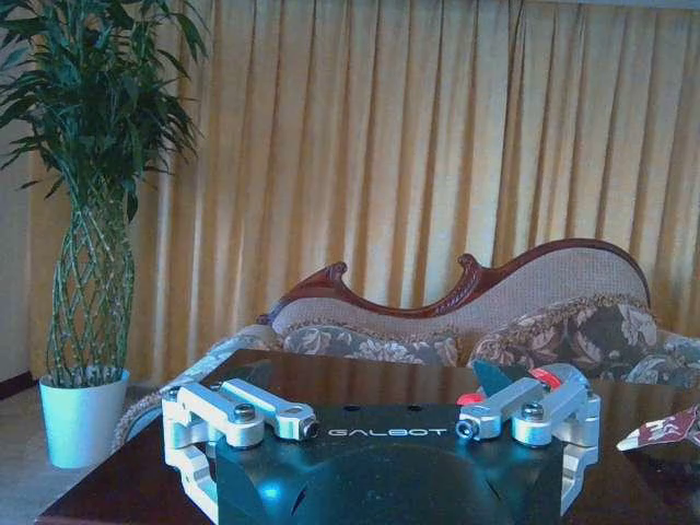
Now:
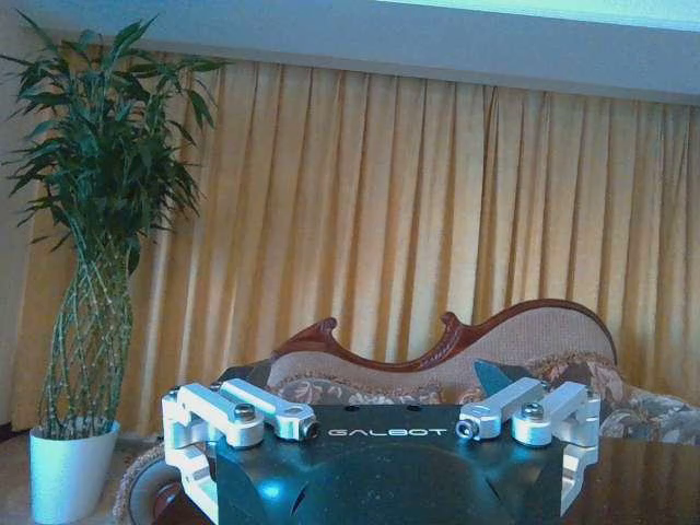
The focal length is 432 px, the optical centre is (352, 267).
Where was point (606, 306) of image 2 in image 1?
[640, 245]
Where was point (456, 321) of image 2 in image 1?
[475, 263]
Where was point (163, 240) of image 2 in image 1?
[164, 184]
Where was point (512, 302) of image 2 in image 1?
[536, 243]
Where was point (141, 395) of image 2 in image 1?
[154, 343]
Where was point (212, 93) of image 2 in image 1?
[206, 21]
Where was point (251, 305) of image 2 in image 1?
[259, 252]
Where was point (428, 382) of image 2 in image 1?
[444, 327]
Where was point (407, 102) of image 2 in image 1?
[422, 23]
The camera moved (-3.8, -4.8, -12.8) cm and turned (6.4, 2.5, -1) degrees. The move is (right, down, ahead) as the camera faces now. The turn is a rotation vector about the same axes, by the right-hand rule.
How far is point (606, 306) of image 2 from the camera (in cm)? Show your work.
Match in image 1: (640, 245)
Lens distortion: small
With the camera's turn undone = (640, 245) rotated by (-6.4, -2.5, 1) degrees = (614, 298)
Disparity in x = 614 - 606 = 8 px, too small to triangulate
Depth: about 259.7 cm
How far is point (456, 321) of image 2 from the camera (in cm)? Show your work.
Match in image 1: (475, 263)
Lens distortion: small
With the camera's turn undone = (475, 263) rotated by (-6.4, -2.5, 1) degrees = (455, 313)
Disparity in y = 313 - 321 = -8 px, too small to triangulate
Depth: about 202.5 cm
